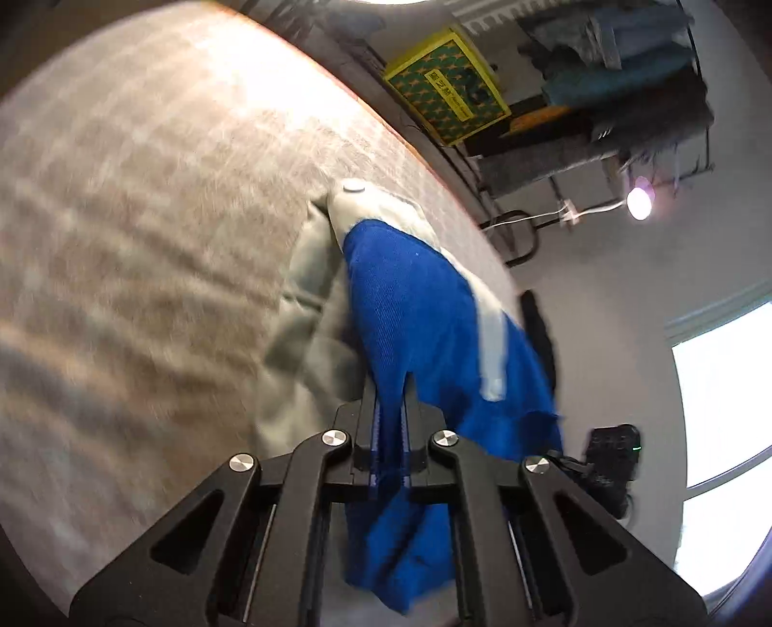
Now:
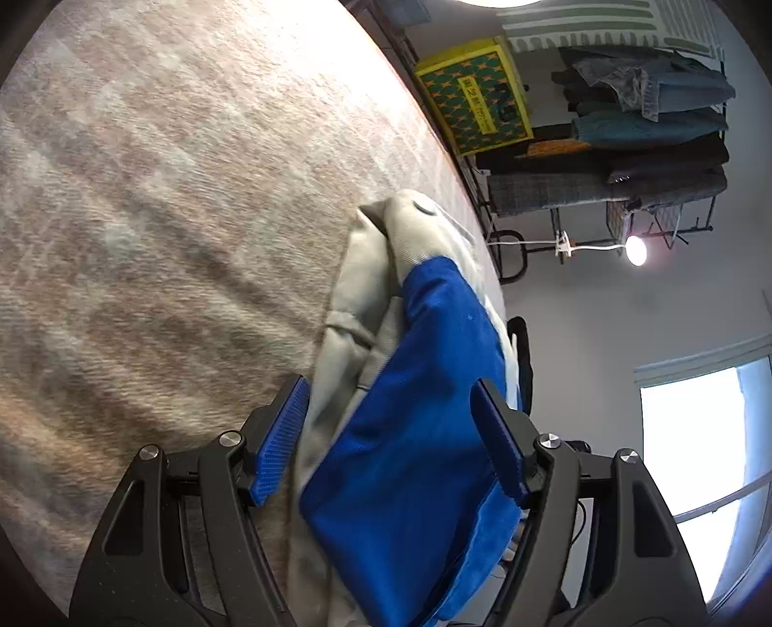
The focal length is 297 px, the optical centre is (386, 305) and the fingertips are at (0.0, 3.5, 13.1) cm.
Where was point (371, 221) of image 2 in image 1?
[319, 212]
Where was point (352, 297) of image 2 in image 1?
[298, 271]
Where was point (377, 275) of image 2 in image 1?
[320, 250]
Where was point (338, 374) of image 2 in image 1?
[291, 329]
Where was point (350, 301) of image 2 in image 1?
[296, 275]
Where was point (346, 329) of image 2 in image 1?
[293, 297]
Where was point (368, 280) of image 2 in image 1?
[312, 256]
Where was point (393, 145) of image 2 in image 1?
[341, 151]
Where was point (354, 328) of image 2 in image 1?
[300, 295]
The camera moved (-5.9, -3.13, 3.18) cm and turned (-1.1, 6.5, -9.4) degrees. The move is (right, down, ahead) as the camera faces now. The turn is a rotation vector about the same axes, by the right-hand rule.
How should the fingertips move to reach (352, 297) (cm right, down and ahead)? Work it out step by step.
Match in image 1: (298, 271)
Lens distortion: small
Corrected for the turn = (298, 271) rotated by (1.1, -6.5, 9.4) degrees = (267, 246)
Parallax in x = 267 - 352 = -85 px
Pixels from centre = 267 - 386 = -119 px
Depth = (focal length × move right - pixels from centre × move ahead) / parallax = (297 × (-5.9) - (-119) × 3.18) / (-85) = (-1752.3 - (-378.42)) / (-85) = -1373.88 / (-85) = 16.2 cm
Right of the camera = (x - centre x) × depth / focal length = (352 - 386) × 16.2 / 297 = -1.9 cm
Down from the camera = (y - centre y) × depth / focal length = (297 - 305) × 16.2 / 297 = -0.4 cm
From the fingertips = (right, down, depth) - fingertips = (-1.9, -0.4, 16.2) - (0.0, 3.5, 13.1) = (-1.9, -3.9, 3.1) cm
If I closed now, would that point be between the fingertips? no
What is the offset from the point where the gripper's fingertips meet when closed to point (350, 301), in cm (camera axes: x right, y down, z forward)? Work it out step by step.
Match in image 1: (296, 275)
Lens distortion: small
Corrected for the turn = (296, 275) rotated by (1.1, -6.5, 9.4) degrees = (265, 250)
Parallax in x = 265 - 350 = -85 px
Pixels from centre = 265 - 386 = -121 px
Depth = (focal length × move right - pixels from centre × move ahead) / parallax = (297 × (-5.9) - (-121) × 3.18) / (-85) = (-1752.3 - (-384.78)) / (-85) = -1367.52 / (-85) = 16.1 cm
Right of the camera = (x - centre x) × depth / focal length = (350 - 386) × 16.1 / 297 = -2.0 cm
Down from the camera = (y - centre y) × depth / focal length = (301 - 305) × 16.1 / 297 = -0.2 cm
From the fingertips = (right, down, depth) - fingertips = (-2.0, -0.2, 16.1) - (0.0, 3.5, 13.1) = (-2.0, -3.7, 3.0) cm
If I closed now, would that point be between the fingertips? no
